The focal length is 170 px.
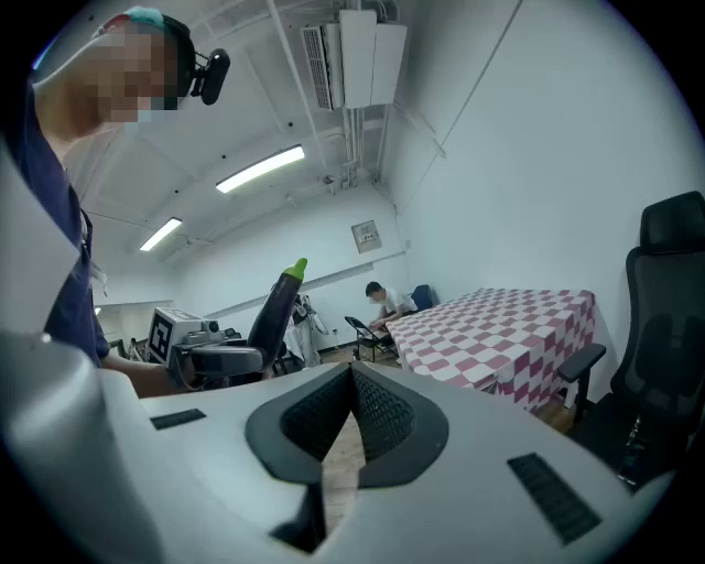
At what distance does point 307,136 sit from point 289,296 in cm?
278.7

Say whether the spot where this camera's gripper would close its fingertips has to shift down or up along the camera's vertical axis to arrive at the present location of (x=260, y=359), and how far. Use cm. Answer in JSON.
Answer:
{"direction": "down", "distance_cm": 3.3}

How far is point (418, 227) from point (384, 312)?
4.710 feet

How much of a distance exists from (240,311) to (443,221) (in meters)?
4.114

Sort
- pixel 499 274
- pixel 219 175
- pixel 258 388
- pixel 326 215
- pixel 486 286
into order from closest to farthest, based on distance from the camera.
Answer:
1. pixel 258 388
2. pixel 499 274
3. pixel 486 286
4. pixel 219 175
5. pixel 326 215

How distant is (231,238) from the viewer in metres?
3.289

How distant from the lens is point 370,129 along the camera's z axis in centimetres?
196.4

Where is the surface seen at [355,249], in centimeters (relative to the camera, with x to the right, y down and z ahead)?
(4.9, -59.4, 321.9)

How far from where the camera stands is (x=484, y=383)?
1.309ft

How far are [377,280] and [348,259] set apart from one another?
69.5 centimetres

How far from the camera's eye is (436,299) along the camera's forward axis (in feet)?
8.336

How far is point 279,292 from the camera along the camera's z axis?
7.47 inches

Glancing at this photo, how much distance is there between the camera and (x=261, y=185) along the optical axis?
2.611 metres

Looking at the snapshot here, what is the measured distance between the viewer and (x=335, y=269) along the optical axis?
3.230 metres

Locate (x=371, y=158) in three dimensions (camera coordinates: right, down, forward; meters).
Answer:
(0.343, -2.199, 2.600)

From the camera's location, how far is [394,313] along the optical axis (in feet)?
7.575

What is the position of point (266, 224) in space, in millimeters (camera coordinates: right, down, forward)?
(-1880, -1207, 3271)

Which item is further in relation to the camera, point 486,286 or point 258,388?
point 486,286

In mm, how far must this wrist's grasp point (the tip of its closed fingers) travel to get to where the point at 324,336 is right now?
3390

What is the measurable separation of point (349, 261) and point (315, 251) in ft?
2.333

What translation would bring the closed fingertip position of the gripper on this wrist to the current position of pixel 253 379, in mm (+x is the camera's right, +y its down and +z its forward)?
(-121, 76, 71)

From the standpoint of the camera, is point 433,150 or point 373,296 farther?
point 373,296

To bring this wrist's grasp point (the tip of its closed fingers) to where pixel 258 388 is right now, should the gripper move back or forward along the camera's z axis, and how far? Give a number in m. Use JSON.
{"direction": "back", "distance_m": 0.041}

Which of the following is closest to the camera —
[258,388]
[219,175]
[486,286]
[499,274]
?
[258,388]

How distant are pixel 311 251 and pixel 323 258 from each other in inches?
11.18

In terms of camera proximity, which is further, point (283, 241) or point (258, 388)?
point (283, 241)

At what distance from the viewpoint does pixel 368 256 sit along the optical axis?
3.214 metres
